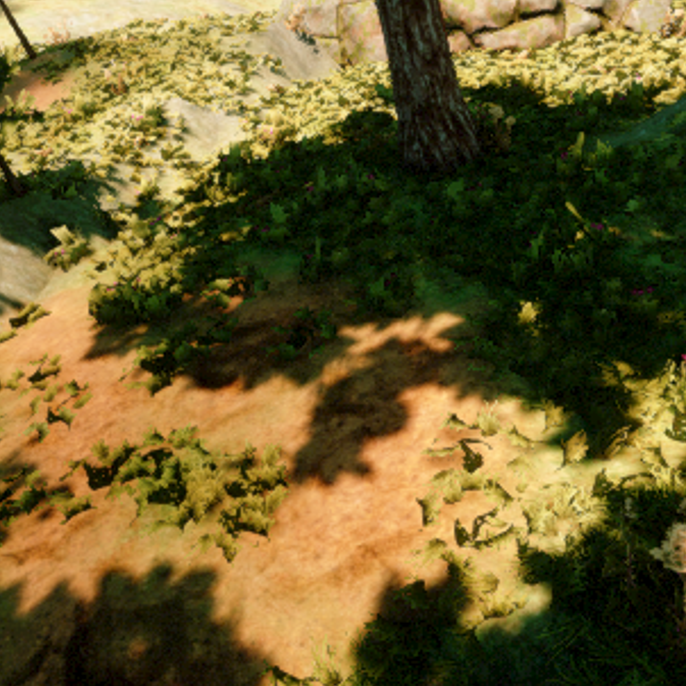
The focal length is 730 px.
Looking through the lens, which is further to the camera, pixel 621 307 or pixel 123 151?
pixel 123 151

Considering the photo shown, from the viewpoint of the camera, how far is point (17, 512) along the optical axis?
6.06 m

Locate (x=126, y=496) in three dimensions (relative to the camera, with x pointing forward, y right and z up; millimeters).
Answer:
(5892, -1828, -1278)

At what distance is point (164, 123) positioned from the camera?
13.3 meters

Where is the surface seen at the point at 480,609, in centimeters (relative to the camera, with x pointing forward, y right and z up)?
(422, 71, -145)

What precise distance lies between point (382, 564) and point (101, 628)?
77.7 inches

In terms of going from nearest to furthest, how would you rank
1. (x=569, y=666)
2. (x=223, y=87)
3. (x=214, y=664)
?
(x=569, y=666), (x=214, y=664), (x=223, y=87)

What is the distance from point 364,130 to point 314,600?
9087 mm

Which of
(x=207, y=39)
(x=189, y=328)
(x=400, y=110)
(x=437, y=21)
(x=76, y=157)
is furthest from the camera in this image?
(x=207, y=39)

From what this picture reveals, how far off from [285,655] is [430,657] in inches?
34.0

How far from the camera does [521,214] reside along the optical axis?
823 centimetres

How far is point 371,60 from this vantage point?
64.1 ft

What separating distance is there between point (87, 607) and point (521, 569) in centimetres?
294

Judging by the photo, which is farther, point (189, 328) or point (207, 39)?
point (207, 39)

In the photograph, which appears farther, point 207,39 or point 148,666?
point 207,39

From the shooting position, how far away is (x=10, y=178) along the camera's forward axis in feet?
33.6

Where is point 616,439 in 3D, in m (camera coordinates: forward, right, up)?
(4.92, 1.65, -0.59)

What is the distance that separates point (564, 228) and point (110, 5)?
41.3m

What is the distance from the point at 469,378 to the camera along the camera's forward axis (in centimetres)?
587

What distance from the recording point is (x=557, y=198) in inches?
317

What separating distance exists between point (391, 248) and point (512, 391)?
2.83m

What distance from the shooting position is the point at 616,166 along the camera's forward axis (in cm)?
839

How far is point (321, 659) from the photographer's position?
14.3 feet
